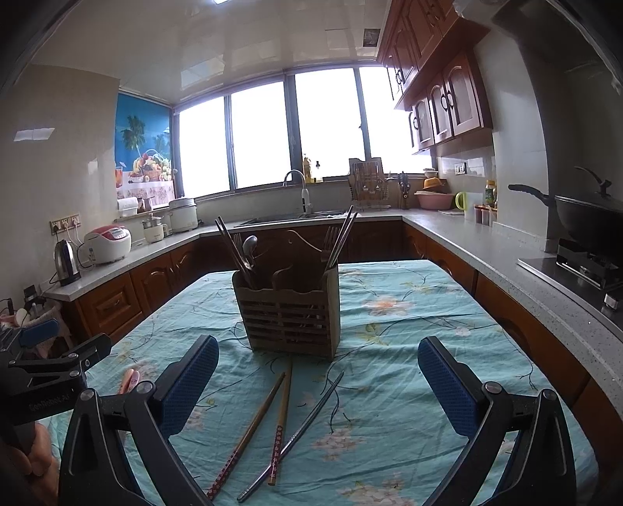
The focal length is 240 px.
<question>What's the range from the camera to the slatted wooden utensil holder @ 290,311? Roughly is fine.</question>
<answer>Depth: 0.3 m.</answer>
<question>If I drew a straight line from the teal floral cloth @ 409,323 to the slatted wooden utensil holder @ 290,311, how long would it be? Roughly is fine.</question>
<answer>0.2 m or so.</answer>
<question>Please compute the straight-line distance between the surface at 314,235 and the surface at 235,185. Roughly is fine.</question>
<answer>Looks like 1.2 m.</answer>
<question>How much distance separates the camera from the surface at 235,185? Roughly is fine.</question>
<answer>The camera is 2.2 m from the surface at 235,185.</answer>
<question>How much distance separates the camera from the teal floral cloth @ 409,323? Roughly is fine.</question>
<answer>Estimated at 0.4 m.</answer>
